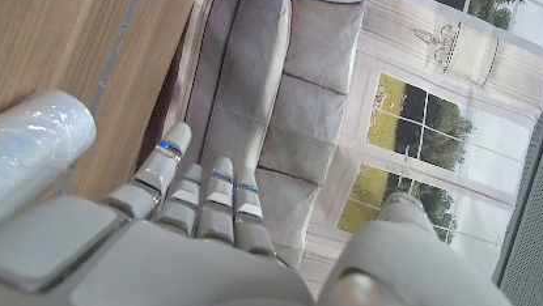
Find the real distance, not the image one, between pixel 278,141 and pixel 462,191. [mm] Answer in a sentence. A straight line from pixel 278,141 to pixel 462,191 would be 451 millimetres long.
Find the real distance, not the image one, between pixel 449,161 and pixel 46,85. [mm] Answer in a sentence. A straight line from pixel 449,161 to pixel 46,85 would be 743 millimetres long.
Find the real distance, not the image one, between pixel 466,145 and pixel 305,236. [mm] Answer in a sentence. A straight line from pixel 466,145 to pixel 305,236 would be 429 millimetres long.
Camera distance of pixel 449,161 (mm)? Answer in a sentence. Seen from the camera, pixel 449,161 lies at a depth of 679 millimetres.
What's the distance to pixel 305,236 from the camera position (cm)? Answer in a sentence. Pixel 305,236 sits 66.1 centimetres from the camera.
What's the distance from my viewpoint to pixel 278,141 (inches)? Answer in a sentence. From the lens, pixel 278,141 is about 25.0 inches away.
